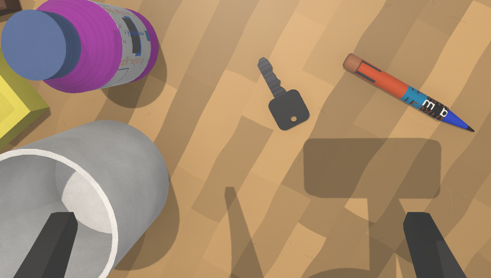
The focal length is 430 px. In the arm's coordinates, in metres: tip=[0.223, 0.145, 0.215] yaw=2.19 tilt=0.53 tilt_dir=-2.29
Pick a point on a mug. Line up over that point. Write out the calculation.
Mug: pixel (61, 188)
Going straight down, the gripper lands at: (275, 120)
Gap right in the picture ≈ -0.148 m
Gap up in the picture ≈ -0.051 m
Picture right, in the arm's axes = (cos(yaw), sin(yaw)) = (cos(2.19), sin(2.19)) = (-0.580, 0.814)
Picture up, in the arm's axes = (-sin(yaw), cos(yaw)) = (-0.814, -0.580)
Move = gap right × picture right + gap up × picture up = -0.148 × (-0.580, 0.814) + (-0.051) × (-0.814, -0.580) = (0.127, -0.091) m
New position = tip + move = (0.223, 0.145) + (0.127, -0.091) = (0.350, 0.054) m
Length of the move = √(0.127² + (-0.091)²) = 0.156 m
Lined up before the move (within 0.02 m)? 0.156 ≥ 0.02, so no
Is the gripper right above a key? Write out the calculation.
Key: pixel (283, 99)
Going straight down, the gripper lands at: (275, 120)
Gap right in the picture ≈ 0.005 m
Gap up in the picture ≈ 0.014 m
Picture right, in the arm's axes = (cos(yaw), sin(yaw)) = (cos(2.19), sin(2.19)) = (-0.580, 0.814)
Picture up, in the arm's axes = (-sin(yaw), cos(yaw)) = (-0.814, -0.580)
Move = gap right × picture right + gap up × picture up = 0.005 × (-0.580, 0.814) + 0.014 × (-0.814, -0.580) = (-0.014, -0.004) m
New position = tip + move = (0.223, 0.145) + (-0.014, -0.004) = (0.209, 0.141) m
Length of the move = √((-0.014)² + (-0.004)²) = 0.015 m
Lined up (within 0.02 m)? 0.015 < 0.02, so yes
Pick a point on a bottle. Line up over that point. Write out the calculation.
Bottle: pixel (80, 45)
Going straight down, the gripper lands at: (275, 120)
Gap right in the picture ≈ -0.085 m
Gap up in the picture ≈ 0.047 m
Picture right, in the arm's axes = (cos(yaw), sin(yaw)) = (cos(2.19), sin(2.19)) = (-0.580, 0.814)
Picture up, in the arm's axes = (-sin(yaw), cos(yaw)) = (-0.814, -0.580)
Move = gap right × picture right + gap up × picture up = -0.085 × (-0.580, 0.814) + 0.047 × (-0.814, -0.580) = (0.011, -0.096) m
New position = tip + move = (0.223, 0.145) + (0.011, -0.096) = (0.234, 0.049) m
Length of the move = √(0.011² + (-0.096)²) = 0.097 m
Lined up before the move (within 0.02 m)? 0.097 ≥ 0.02, so no
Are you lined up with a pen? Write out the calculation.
Pen: pixel (402, 91)
Going straight down, the gripper lands at: (275, 120)
Gap right in the picture ≈ 0.075 m
Gap up in the picture ≈ 0.021 m
Picture right, in the arm's axes = (cos(yaw), sin(yaw)) = (cos(2.19), sin(2.19)) = (-0.580, 0.814)
Picture up, in the arm's axes = (-sin(yaw), cos(yaw)) = (-0.814, -0.580)
Move = gap right × picture right + gap up × picture up = 0.075 × (-0.580, 0.814) + 0.021 × (-0.814, -0.580) = (-0.061, 0.049) m
New position = tip + move = (0.223, 0.145) + (-0.061, 0.049) = (0.162, 0.194) m
Length of the move = √((-0.061)² + 0.049²) = 0.078 m
Lined up (within 0.02 m)? 0.078 ≥ 0.02, so no
